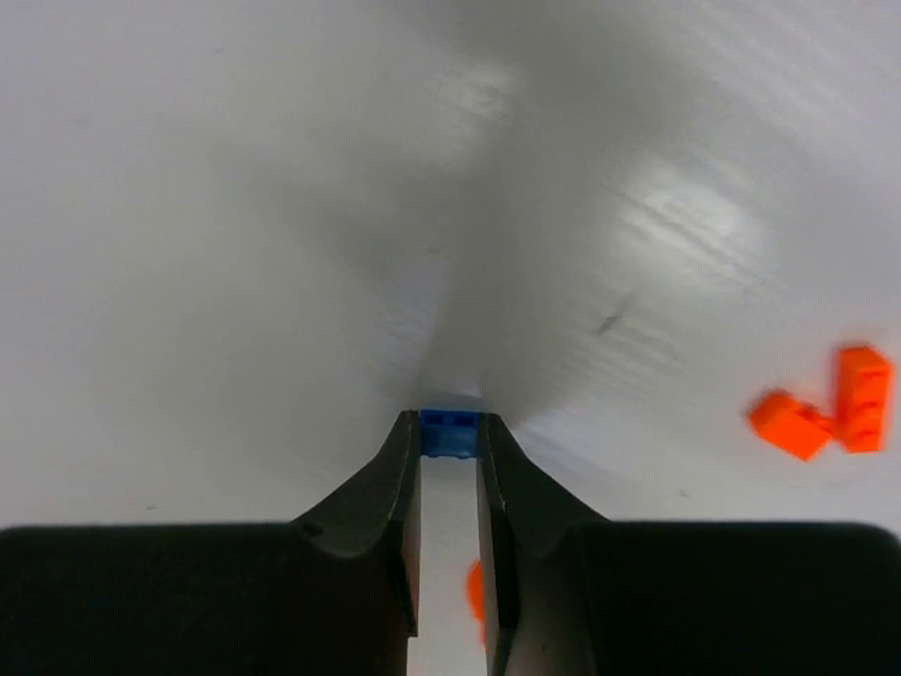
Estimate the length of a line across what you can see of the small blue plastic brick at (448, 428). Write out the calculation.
True size ≈ 1.2 cm
Opposite edges: (447, 456), (449, 411)
Size in pixels = √((449 - 447)² + (456 - 411)²) = 45 px
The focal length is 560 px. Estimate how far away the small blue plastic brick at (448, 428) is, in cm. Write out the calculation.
Distance = focal length · true size / size in pixels = 560 · 1.2 / 45 = 14.9 cm
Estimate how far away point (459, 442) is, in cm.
14.3
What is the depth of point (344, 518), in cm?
8.0
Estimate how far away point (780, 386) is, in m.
0.134
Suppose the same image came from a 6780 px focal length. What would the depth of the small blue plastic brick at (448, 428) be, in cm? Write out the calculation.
Distance = focal length · true size / size in pixels = 6780 · 1.2 / 45 = 180.8 cm
